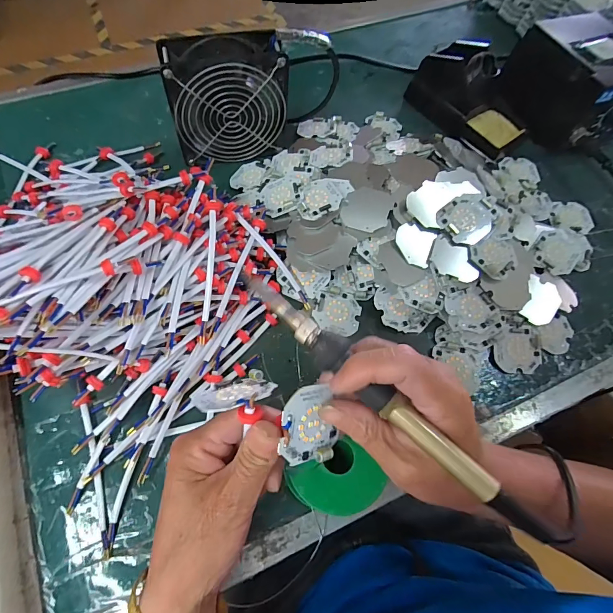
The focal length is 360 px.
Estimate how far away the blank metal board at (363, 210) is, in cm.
36.3
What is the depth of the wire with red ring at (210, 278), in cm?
32.0
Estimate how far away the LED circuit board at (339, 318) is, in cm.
35.7
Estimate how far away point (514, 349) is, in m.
0.35
